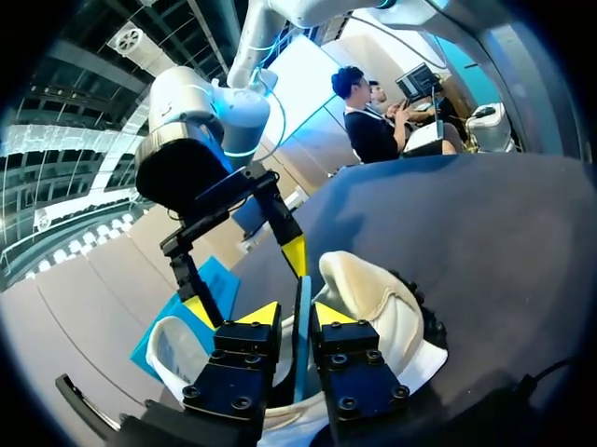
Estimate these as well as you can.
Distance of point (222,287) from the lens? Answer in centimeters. 55.7 cm
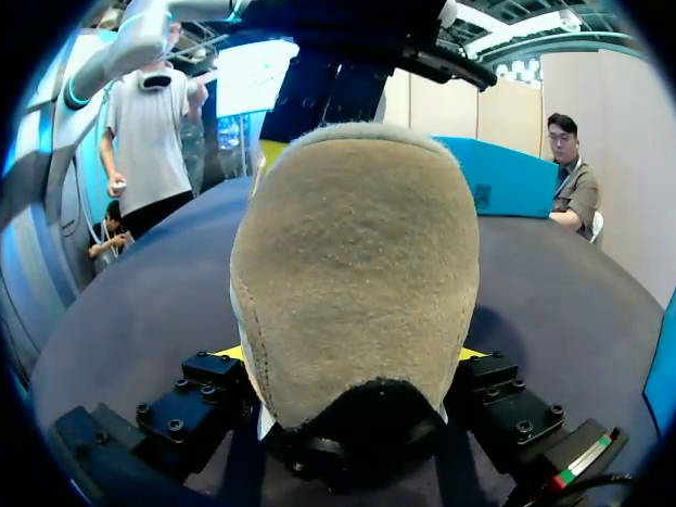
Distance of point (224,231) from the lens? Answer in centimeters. 32.7 cm
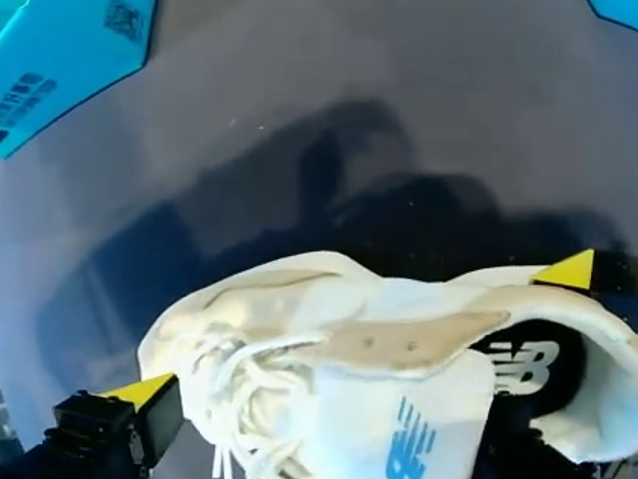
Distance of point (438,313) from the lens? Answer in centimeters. 10.4 cm
